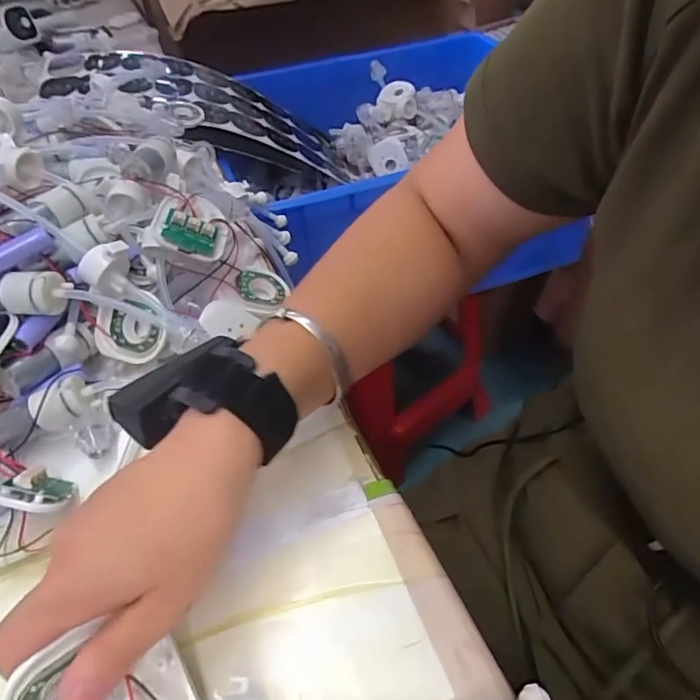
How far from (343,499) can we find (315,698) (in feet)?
0.313

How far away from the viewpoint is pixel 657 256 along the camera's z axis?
0.202 m

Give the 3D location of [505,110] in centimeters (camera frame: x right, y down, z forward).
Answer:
(7.4, -11.4, 24.7)

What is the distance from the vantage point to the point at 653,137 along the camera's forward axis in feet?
0.628

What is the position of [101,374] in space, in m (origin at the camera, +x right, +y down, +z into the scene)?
(-0.174, 0.017, 0.360)

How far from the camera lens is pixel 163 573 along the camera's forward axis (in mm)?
197

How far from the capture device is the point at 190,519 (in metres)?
0.208

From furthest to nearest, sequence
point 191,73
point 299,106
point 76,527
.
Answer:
point 299,106 > point 191,73 > point 76,527

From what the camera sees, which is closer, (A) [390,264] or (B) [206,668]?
(B) [206,668]

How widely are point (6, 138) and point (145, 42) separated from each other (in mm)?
665

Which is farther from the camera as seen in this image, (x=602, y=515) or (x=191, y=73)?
(x=191, y=73)

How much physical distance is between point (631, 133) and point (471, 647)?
232 millimetres

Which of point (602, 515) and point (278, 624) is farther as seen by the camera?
point (602, 515)

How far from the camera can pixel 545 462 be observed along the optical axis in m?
0.363

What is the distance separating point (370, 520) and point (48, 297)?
0.237 metres

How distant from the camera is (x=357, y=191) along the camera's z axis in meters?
0.590

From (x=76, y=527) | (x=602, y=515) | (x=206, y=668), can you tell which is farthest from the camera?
(x=602, y=515)

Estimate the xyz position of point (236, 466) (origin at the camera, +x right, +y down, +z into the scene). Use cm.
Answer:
(-4.9, 5.0, 22.2)

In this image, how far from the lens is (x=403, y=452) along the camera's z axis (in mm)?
1107

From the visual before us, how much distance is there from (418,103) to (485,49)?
33.4 centimetres

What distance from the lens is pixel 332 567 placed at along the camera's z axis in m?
0.265

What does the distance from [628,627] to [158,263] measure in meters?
0.389

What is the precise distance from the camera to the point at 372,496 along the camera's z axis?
0.961 ft
